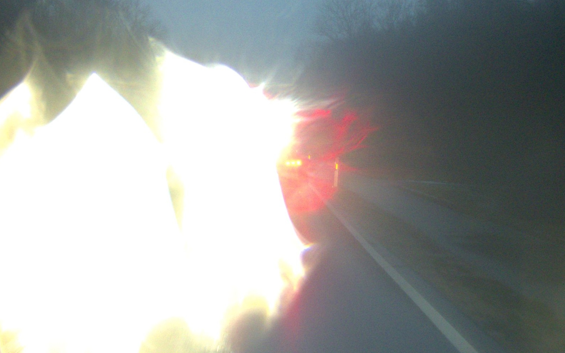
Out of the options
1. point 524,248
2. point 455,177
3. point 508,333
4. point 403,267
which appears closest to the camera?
point 524,248

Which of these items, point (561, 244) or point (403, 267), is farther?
point (403, 267)

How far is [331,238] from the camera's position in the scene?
936 inches

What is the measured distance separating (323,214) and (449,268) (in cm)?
828

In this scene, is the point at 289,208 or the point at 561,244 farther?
the point at 289,208

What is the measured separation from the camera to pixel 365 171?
1726 inches

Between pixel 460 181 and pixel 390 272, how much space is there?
43552 millimetres

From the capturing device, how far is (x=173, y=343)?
9.47 meters

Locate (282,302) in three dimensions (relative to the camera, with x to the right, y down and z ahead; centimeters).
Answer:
(1, 241, 2360)

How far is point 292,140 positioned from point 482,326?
43.1ft

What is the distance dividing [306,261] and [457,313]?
13.3 metres

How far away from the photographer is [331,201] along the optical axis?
77.9ft

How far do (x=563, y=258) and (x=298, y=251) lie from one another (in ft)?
49.4

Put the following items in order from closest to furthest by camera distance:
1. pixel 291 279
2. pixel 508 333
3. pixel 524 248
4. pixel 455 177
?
pixel 524 248 < pixel 508 333 < pixel 291 279 < pixel 455 177

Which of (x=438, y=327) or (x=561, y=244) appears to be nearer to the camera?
(x=561, y=244)

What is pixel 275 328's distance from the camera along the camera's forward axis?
939 inches

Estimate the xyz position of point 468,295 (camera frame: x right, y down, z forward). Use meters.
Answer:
(1.99, 1.26, 13.10)

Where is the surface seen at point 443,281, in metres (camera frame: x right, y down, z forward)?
(1.85, 1.20, 14.03)

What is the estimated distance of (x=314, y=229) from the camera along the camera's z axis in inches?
936

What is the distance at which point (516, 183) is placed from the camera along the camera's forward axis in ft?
29.3

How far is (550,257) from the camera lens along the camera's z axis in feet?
29.1

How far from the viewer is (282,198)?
78.2 ft

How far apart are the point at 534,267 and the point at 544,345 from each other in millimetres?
957
